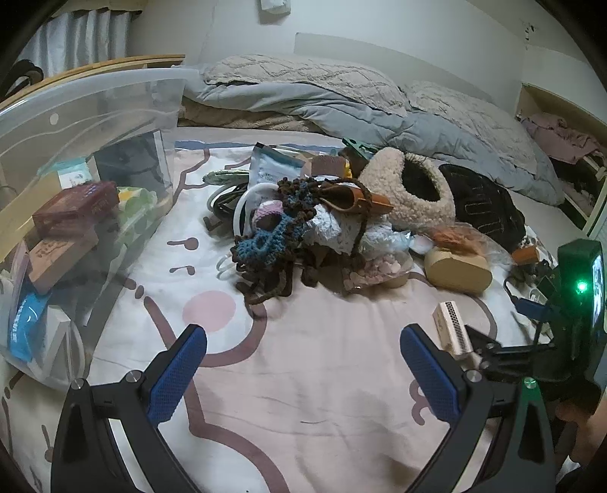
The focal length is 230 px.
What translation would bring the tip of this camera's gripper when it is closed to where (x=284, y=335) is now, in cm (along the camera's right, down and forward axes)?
(-1.3, 2.4, 4.4)

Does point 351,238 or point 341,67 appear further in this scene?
point 341,67

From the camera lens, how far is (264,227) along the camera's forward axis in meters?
0.189

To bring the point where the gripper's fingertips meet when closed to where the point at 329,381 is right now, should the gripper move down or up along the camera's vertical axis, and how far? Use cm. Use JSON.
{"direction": "down", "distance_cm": 5.1}

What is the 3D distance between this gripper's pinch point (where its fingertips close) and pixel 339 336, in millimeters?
63

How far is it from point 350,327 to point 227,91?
71.7 centimetres

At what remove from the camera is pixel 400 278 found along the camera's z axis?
21.8 centimetres

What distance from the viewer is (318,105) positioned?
585mm

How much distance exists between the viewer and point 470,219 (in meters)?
0.239

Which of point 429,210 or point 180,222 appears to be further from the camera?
point 180,222

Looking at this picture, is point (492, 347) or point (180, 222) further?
point (180, 222)

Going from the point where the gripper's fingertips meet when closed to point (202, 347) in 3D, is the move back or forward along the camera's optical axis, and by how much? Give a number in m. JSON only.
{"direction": "back", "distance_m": 0.025}

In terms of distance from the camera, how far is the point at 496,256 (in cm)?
20.6

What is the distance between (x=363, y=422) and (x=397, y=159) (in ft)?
0.884

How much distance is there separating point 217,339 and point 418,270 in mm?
215

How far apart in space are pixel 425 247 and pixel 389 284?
0.279 ft

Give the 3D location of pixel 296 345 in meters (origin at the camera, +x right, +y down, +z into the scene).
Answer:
(-0.004, 0.064, 0.169)

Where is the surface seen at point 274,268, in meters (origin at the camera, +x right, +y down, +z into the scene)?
(-0.022, 0.006, 0.192)

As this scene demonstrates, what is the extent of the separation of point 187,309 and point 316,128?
0.645 m

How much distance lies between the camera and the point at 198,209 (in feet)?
0.986

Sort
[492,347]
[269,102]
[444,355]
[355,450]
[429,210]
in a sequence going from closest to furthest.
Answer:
[444,355] → [355,450] → [492,347] → [429,210] → [269,102]

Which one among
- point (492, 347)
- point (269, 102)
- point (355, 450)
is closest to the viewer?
point (355, 450)

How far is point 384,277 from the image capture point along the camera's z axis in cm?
20.4

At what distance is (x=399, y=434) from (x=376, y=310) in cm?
11.2

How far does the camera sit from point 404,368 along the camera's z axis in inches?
6.17

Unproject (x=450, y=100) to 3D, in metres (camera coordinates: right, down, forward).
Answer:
(0.567, -0.610, 0.594)

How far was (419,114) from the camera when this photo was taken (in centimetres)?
59.5
